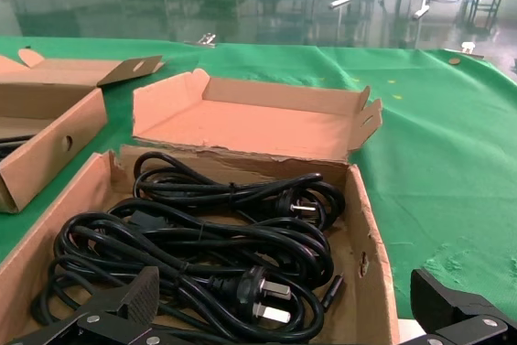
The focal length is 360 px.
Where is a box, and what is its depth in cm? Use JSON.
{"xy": [48, 99], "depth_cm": 47.5}
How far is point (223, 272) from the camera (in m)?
0.25
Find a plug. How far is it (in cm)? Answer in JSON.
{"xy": [246, 291], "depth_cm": 22.8}
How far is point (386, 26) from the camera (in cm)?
336.0
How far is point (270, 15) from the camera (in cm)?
373.8
